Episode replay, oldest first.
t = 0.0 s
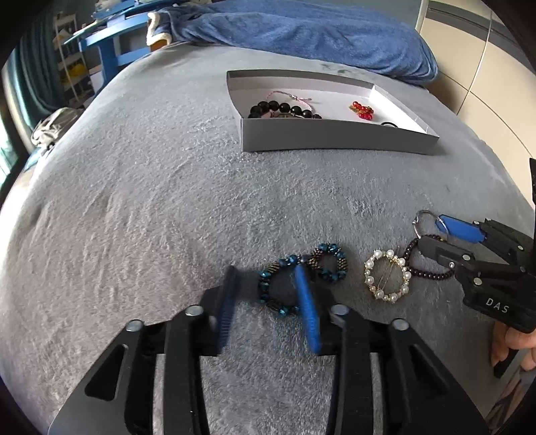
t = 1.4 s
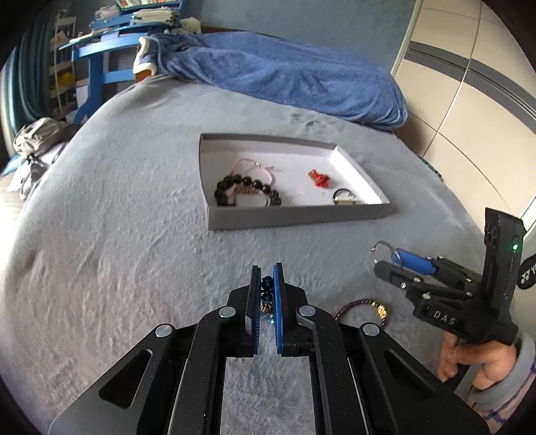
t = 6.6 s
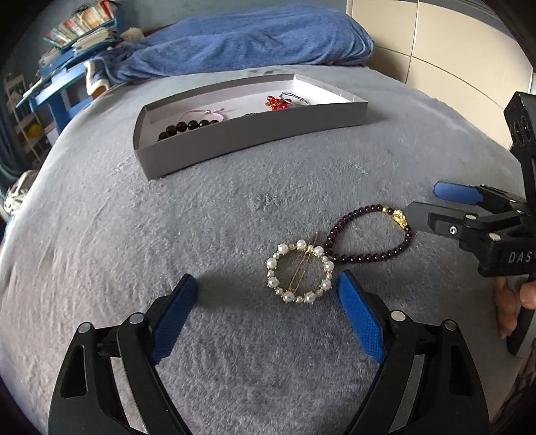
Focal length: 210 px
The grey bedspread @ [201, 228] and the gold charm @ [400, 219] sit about 149mm from each other.
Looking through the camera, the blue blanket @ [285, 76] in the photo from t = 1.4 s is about 755mm away.
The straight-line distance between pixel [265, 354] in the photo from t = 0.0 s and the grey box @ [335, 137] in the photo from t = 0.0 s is 196mm.
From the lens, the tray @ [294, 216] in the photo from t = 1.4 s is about 253mm away.
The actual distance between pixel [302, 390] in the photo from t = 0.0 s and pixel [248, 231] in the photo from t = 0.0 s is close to 106mm.
